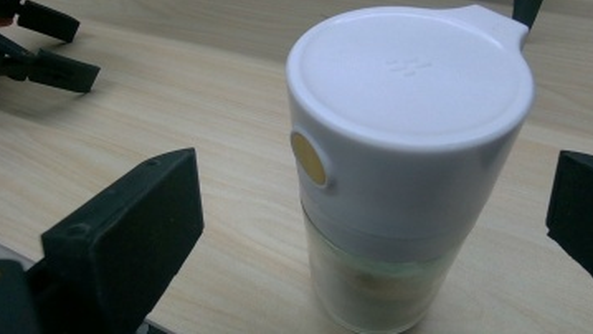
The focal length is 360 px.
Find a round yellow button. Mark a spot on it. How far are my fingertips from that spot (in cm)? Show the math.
Where the fingertips would meet: at (368, 156), depth ≈ 11.2 cm
Round yellow button: at (309, 157), depth ≈ 9.3 cm
Forward = object depth - fingertip depth = 9.3 - 11.2 = -1.9 cm
Right of the fingertips ≈ -1.7 cm
Down from the fingertips ≈ -0.1 cm
Distance = √(forward² + right² + down²) = √((-1.9)² + (-1.7)² + (-0.1)²) = 2.6 cm
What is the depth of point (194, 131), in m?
0.279
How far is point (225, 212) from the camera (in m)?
0.229
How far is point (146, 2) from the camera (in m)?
0.432
